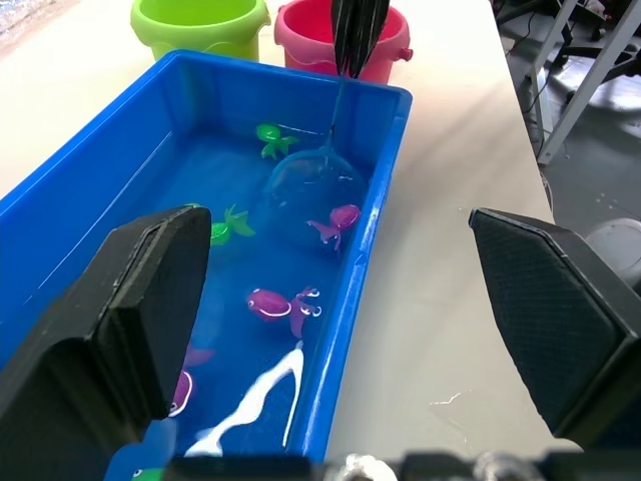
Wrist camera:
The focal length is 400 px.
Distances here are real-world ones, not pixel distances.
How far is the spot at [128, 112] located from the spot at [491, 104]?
About 33.6 centimeters, straight-line.
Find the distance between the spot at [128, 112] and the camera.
It's about 25.1 centimeters away.
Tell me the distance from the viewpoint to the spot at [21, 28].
It's 46.1 centimeters away.
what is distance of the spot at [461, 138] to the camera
35.9 centimeters.
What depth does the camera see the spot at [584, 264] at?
Approximately 6.5 centimeters.
